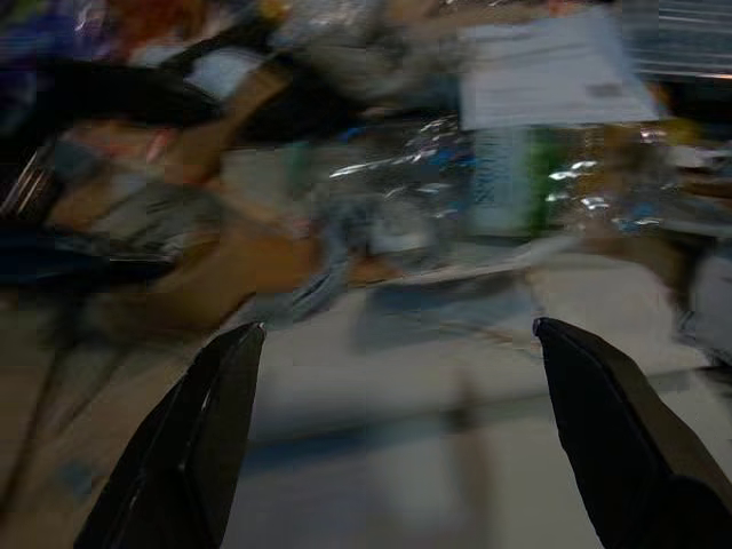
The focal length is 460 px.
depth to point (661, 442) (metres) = 0.066
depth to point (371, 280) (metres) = 0.178
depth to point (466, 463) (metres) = 0.153
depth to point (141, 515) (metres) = 0.064
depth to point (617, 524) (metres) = 0.072
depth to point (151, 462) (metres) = 0.064
